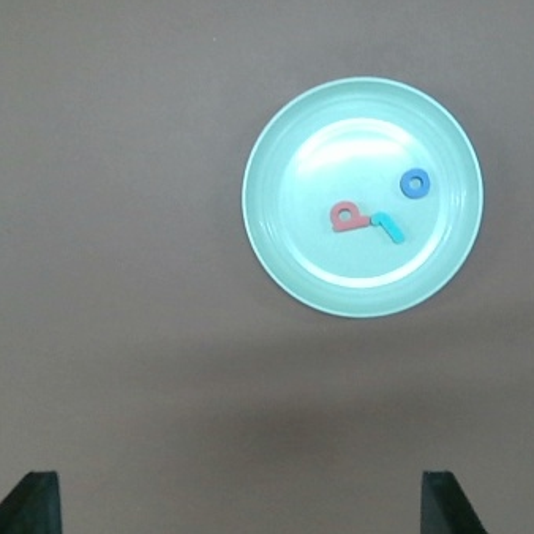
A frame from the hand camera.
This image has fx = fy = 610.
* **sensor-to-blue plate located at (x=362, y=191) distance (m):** 0.525
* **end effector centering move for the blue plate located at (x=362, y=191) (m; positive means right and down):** 0.079, -0.083
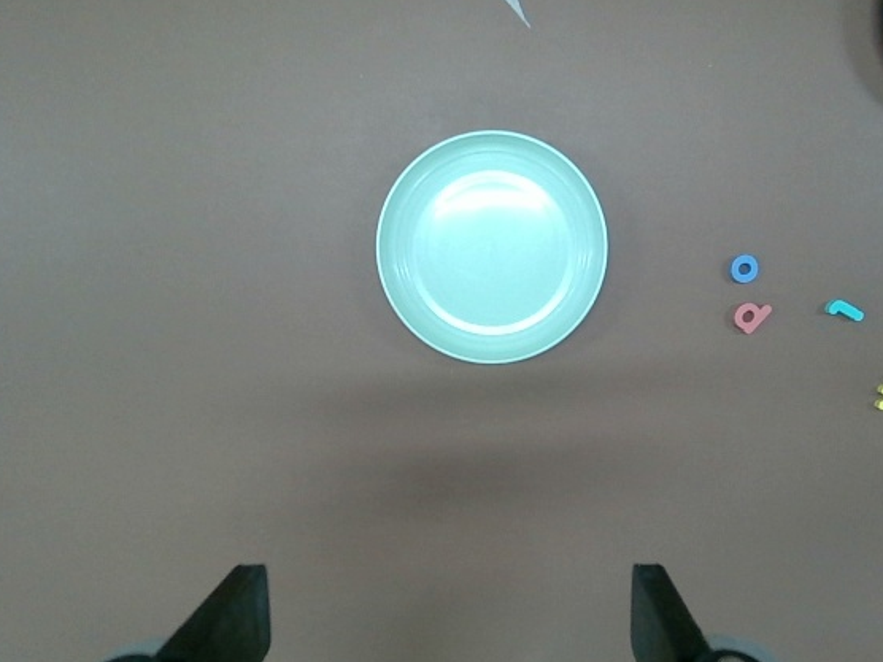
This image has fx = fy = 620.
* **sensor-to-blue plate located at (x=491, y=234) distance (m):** 0.544
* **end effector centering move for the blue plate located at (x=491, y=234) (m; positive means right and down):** 0.010, -0.126
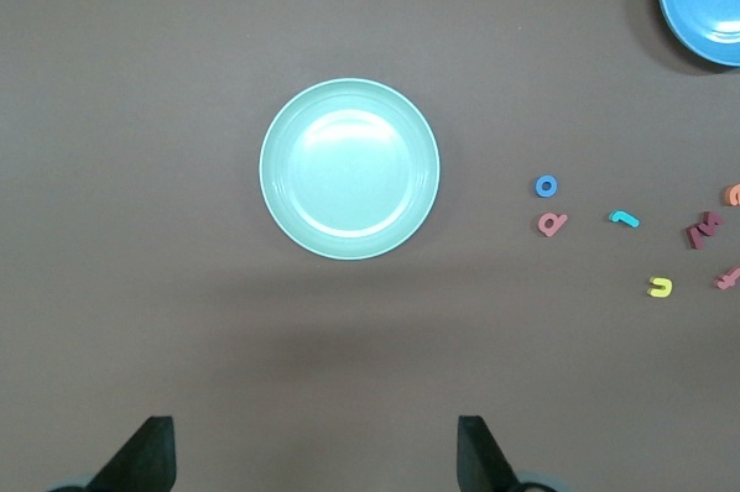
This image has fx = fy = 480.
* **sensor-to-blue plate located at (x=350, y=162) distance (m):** 0.545
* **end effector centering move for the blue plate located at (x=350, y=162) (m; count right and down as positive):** 0.013, -0.122
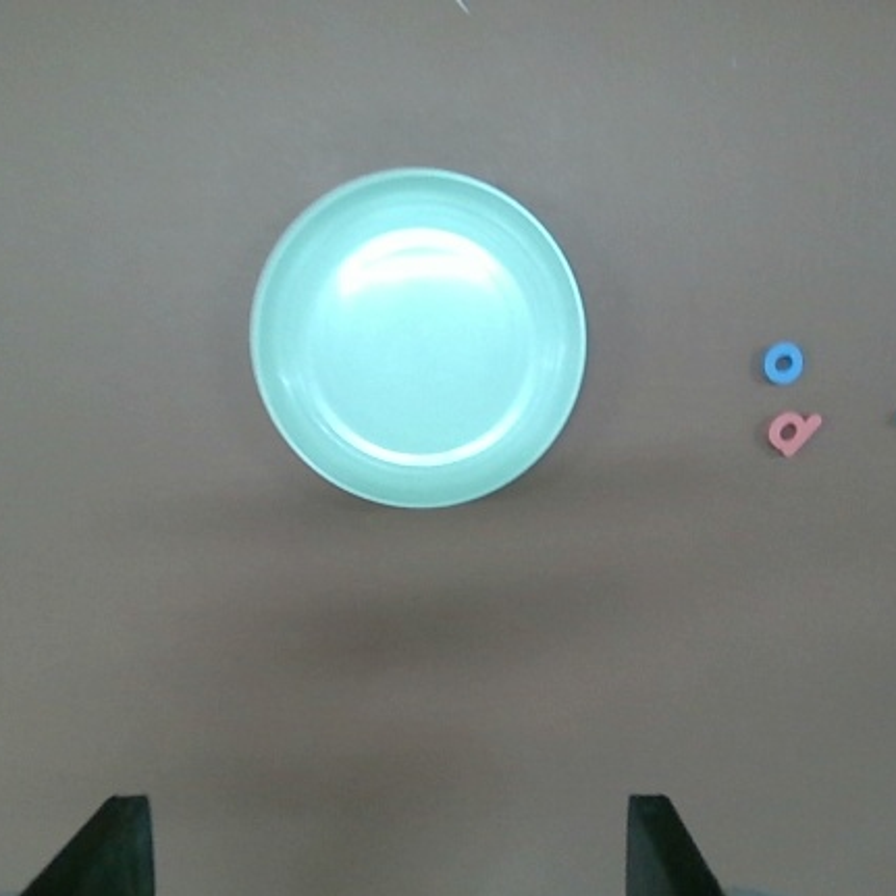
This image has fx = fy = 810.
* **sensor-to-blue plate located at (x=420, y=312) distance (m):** 0.494
